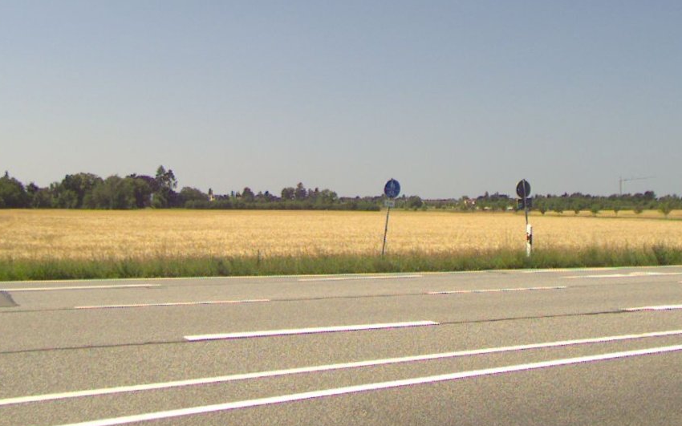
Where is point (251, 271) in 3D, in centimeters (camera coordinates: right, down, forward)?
(-197, 123, 1723)

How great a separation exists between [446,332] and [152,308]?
3.90 metres

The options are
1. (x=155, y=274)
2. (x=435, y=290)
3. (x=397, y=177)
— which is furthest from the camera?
(x=397, y=177)

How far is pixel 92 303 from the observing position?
10.4m

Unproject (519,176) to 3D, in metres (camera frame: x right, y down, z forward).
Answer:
(6.16, -1.22, 28.09)

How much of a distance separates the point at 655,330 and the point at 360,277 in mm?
7135

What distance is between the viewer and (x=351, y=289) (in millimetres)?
12839

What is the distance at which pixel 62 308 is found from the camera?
9933 millimetres

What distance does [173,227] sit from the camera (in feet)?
169

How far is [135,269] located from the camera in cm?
1681

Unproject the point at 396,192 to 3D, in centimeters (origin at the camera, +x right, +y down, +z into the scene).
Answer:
(178, -63, 2579)

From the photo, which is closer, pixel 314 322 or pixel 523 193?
pixel 314 322

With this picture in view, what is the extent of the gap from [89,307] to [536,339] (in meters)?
5.49

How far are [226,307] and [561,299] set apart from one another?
4707mm

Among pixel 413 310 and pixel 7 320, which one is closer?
pixel 7 320

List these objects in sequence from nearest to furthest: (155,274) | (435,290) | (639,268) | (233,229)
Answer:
(435,290), (155,274), (639,268), (233,229)

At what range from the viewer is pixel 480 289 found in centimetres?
1310

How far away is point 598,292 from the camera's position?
12504 mm

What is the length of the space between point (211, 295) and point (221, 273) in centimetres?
504

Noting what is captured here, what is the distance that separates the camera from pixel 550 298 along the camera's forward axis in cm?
1156

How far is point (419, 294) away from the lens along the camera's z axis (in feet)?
39.3

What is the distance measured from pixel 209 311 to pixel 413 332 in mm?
2828

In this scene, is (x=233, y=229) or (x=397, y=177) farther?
(x=233, y=229)
